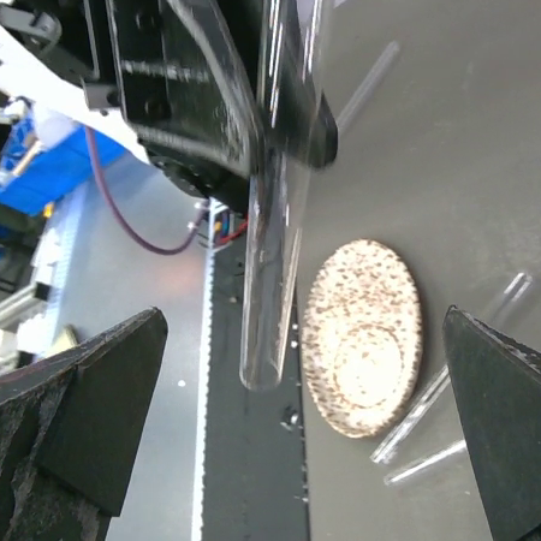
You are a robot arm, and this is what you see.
<question>If the arm swaps the places of the test tube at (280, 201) and the round speckled disc, which way does the test tube travel in the image, left or right?
A: left B: right</question>
<answer>B: right</answer>
<question>In a photo editor, should I drag the test tube right or left to bring it horizontally closer to the round speckled disc?
A: right B: left</question>
<answer>A: right</answer>
<question>Raising the minimum range of a depth filter until one of the test tube or the round speckled disc is dropped, which goes first?
A: the round speckled disc B: the test tube</question>
<answer>B: the test tube</answer>
